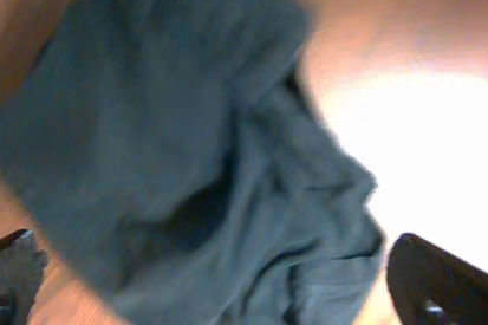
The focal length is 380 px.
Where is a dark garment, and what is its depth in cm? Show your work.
Pixel: (189, 188)
Edges: (90, 284), (294, 80)
Size in the image = sqrt((294 - 90)^2 + (284 - 80)^2) = 288 px
True size ≈ 20.2 cm
Distance = focal length * true size / size in the image = 380 * 20.2 / 288 = 26.7 cm
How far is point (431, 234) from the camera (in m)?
0.314
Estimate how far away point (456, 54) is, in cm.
31.2
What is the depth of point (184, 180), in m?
0.249
